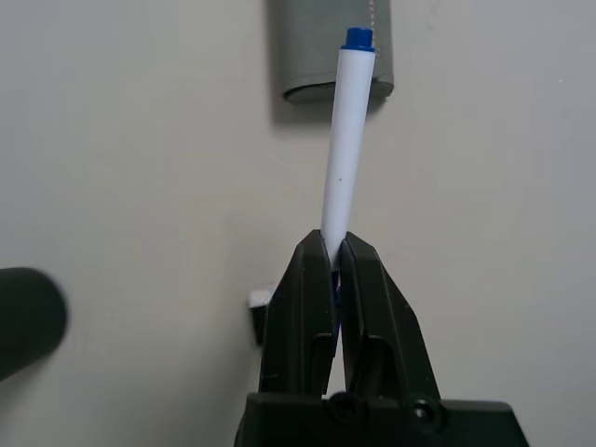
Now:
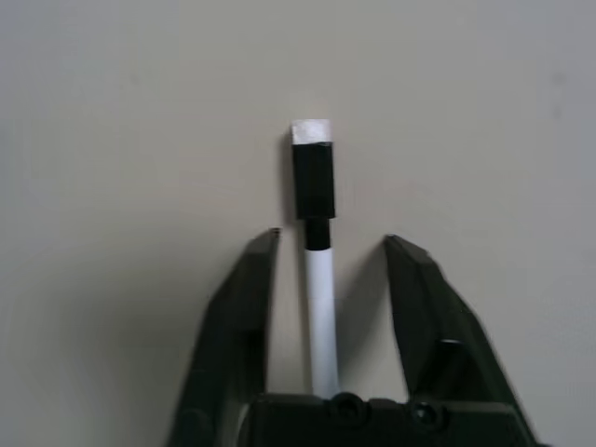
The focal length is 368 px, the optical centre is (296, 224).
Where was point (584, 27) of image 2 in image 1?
[399, 226]
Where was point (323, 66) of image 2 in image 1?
[266, 258]
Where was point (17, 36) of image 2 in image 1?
[98, 258]
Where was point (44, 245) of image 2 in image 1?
[108, 377]
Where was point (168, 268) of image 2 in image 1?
[186, 385]
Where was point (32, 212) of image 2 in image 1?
[101, 357]
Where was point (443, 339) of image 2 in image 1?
on the gripper
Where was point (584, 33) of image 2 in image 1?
[400, 229]
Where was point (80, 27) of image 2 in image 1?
[132, 250]
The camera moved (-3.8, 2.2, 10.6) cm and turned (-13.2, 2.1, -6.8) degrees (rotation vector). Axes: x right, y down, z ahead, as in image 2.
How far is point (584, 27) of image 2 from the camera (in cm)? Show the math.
In image 1: (399, 226)
Lens distortion: small
With the camera's turn undone = (399, 226) rotated by (13.2, -2.1, 6.8) degrees = (391, 152)
Parallax in x = 391 - 584 = -193 px
Pixels from centre = 391 - 296 = 95 px
Depth = (focal length * move right - pixels from centre * move ahead) / parallax = (368 * (-3.8) - 95 * 10.6) / (-193) = (-1398.4 - 1007) / (-193) = -2405.4 / (-193) = 12.5 cm
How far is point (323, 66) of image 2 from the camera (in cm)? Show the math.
In image 1: (266, 258)
Lens distortion: small
With the camera's turn undone = (266, 258) rotated by (13.2, -2.1, 6.8) degrees = (253, 168)
Parallax in y = 168 - 66 = 102 px
Pixels from centre = 168 - 224 = -56 px
Depth = (focal length * move down - pixels from centre * move ahead) / parallax = (368 * 2.2 - (-56) * 10.6) / 102 = (809.6 - (-593.6)) / 102 = 1403.2 / 102 = 13.8 cm
